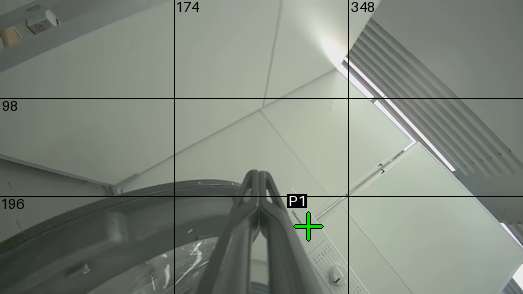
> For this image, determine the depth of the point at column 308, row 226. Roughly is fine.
596 millimeters
